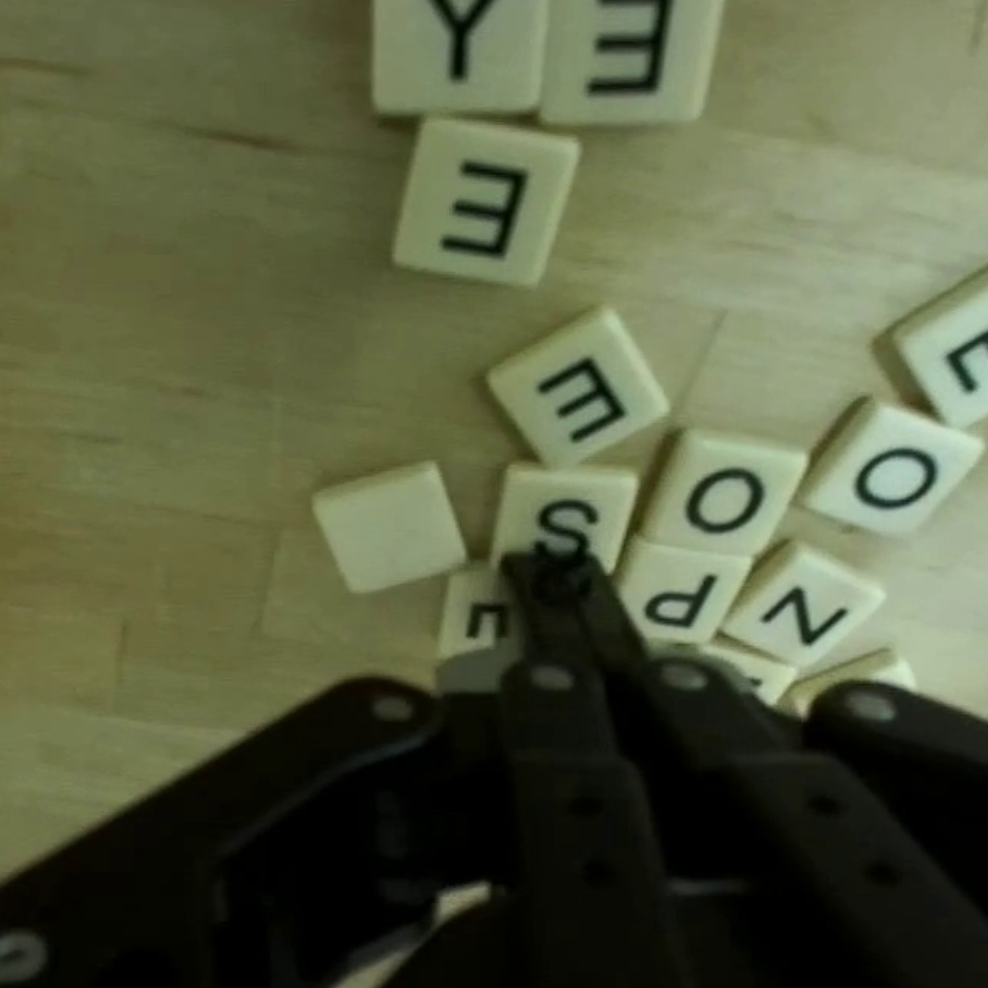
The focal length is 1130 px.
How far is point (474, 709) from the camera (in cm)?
13.1
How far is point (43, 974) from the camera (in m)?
0.084
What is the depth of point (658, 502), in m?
0.163
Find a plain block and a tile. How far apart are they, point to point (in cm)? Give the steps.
Plain block: at (389, 527), depth ~ 16.6 cm
Tile: at (891, 465), depth ~ 15.8 cm
Difference in the image plane ~ 7.0 cm
Depth difference = 16.6 - 15.8 = 0.8 cm
Total distance = sqrt(difference in the image plane**2 + depth difference**2) = sqrt(7.0**2 + 0.8**2) = 7.0 cm
